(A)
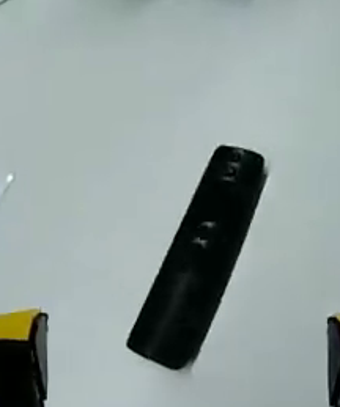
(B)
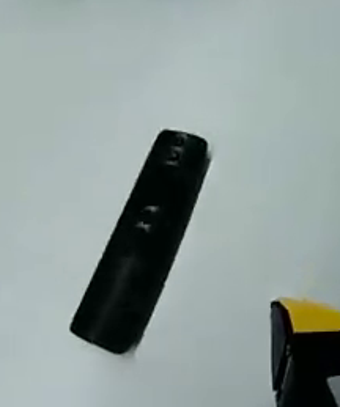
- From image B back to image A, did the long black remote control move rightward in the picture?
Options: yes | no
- yes
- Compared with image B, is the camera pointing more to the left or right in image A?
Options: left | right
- left
